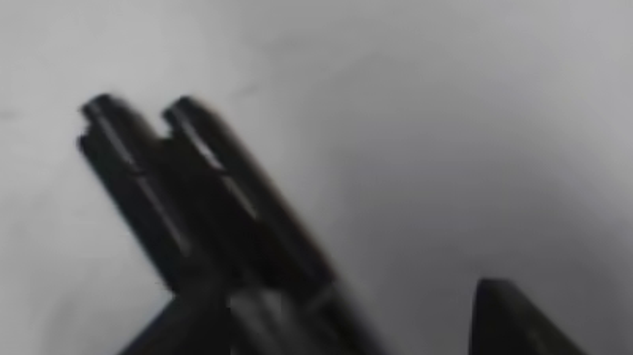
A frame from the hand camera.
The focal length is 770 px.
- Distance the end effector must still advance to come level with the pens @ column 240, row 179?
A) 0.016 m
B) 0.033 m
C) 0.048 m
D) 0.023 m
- C
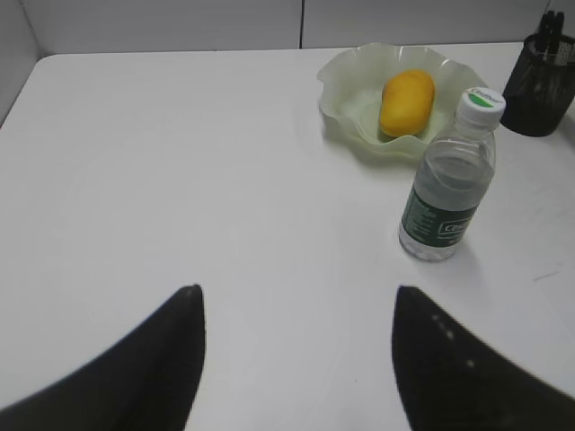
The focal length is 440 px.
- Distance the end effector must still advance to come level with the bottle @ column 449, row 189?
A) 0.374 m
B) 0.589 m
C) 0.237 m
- C
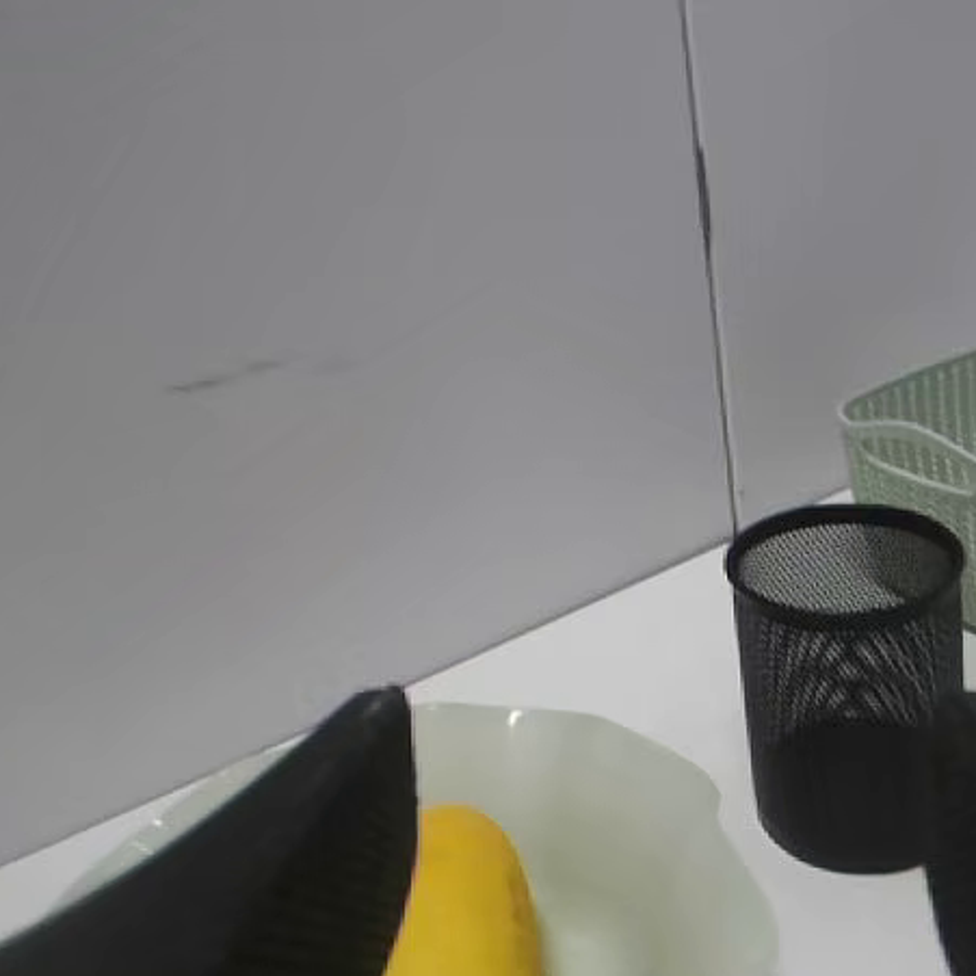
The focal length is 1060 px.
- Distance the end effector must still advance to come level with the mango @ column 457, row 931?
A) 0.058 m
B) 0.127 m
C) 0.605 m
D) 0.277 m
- B
